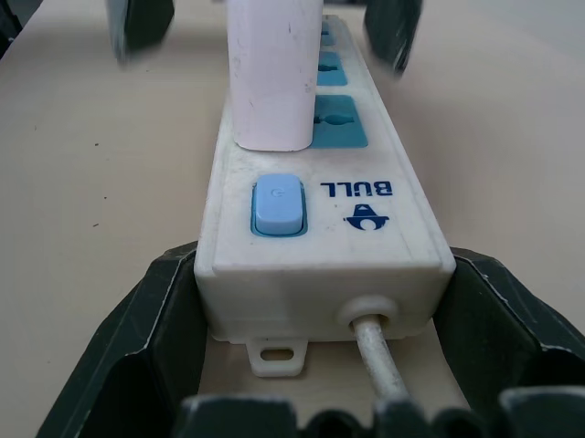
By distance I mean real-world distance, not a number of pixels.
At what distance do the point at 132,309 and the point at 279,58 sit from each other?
6.1 cm

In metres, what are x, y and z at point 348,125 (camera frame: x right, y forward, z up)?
(0.018, 0.107, 0.028)

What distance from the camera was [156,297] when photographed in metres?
0.066

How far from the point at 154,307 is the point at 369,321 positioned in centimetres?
4.4

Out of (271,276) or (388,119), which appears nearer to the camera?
(271,276)

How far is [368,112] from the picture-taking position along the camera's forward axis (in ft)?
0.370

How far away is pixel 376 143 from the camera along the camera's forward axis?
0.333ft

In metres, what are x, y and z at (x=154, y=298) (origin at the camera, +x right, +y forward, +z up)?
(-0.024, 0.065, -0.015)

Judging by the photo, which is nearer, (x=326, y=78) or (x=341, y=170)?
(x=341, y=170)

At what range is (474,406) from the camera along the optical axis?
70 mm

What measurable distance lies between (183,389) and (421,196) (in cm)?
6.8

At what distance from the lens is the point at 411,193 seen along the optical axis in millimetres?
89

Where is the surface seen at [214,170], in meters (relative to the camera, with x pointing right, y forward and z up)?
(-0.019, 0.094, 0.013)

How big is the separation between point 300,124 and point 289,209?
27 millimetres

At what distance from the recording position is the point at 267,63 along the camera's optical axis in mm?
82

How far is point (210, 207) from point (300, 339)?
0.038m

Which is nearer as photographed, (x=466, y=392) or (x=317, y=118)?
(x=466, y=392)

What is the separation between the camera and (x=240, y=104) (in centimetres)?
9.0

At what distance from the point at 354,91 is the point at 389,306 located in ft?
0.251

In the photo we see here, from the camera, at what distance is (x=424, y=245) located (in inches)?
3.01

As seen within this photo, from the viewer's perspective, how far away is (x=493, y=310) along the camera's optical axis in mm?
66
